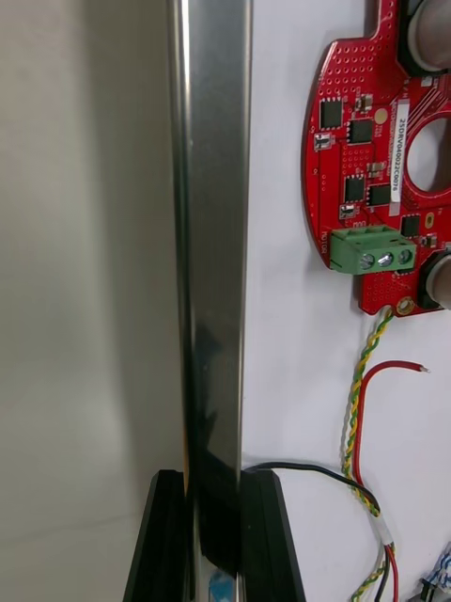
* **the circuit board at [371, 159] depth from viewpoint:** 108 millimetres.
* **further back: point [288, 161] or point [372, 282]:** Point [372, 282].
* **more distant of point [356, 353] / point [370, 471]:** Point [370, 471].
